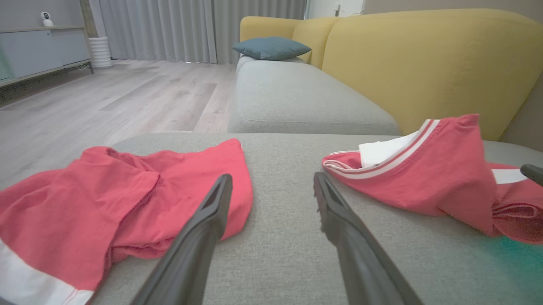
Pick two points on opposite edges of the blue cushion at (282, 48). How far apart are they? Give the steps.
Actual size ~ 64.0 cm
Endpoints: (233, 46), (311, 50)
Size in pixels = sqrt((311 - 233)**2 + (50 - 46)**2) = 78 px
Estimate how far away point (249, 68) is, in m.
1.188
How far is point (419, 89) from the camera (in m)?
0.641
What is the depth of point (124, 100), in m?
1.617
